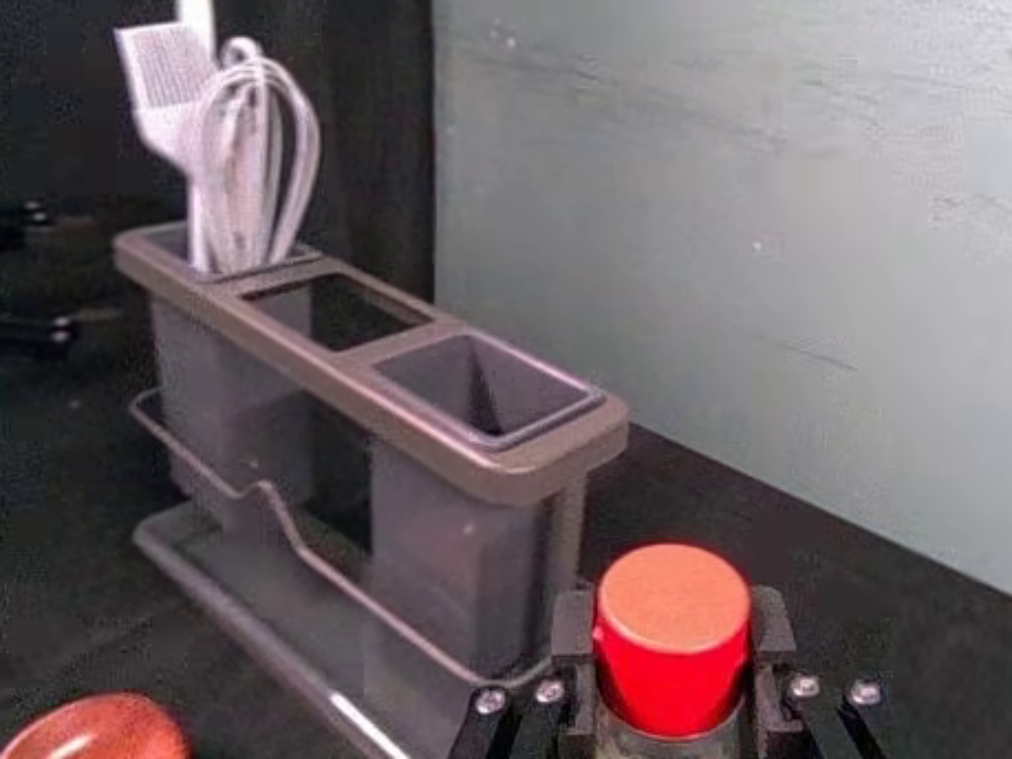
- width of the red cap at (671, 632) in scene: 25 mm
